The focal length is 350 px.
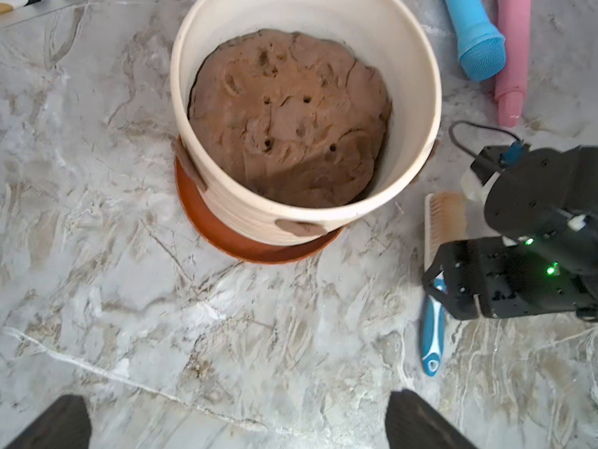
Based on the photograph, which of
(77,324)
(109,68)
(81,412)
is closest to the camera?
(81,412)

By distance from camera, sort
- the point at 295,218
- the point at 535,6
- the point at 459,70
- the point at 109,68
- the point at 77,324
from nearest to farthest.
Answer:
1. the point at 295,218
2. the point at 77,324
3. the point at 109,68
4. the point at 459,70
5. the point at 535,6

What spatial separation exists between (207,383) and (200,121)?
0.255 meters

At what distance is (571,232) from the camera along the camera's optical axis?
8.90 inches

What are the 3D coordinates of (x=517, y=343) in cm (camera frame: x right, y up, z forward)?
(24.4, -12.7, 45.2)

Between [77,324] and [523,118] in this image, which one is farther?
[523,118]

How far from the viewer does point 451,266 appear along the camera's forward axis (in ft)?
1.145

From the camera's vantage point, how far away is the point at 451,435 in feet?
0.269

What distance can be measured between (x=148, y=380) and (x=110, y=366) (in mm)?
43

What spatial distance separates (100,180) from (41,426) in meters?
0.367

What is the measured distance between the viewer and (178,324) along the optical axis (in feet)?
1.213

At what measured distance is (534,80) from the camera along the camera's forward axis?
529mm

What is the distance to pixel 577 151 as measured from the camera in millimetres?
226

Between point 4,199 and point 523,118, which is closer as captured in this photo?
point 4,199

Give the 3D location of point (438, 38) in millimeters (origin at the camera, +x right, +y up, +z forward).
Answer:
(185, 240, 510)

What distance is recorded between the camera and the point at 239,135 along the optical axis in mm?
304

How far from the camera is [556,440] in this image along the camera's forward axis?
440 mm

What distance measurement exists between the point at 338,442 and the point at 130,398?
225 mm

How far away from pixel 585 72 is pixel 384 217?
14.09 inches

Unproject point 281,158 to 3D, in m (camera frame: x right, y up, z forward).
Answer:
(-0.018, 0.056, 0.315)

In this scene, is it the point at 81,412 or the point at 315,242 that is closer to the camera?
the point at 81,412

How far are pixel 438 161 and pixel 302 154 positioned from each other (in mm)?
231

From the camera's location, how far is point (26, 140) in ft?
1.201
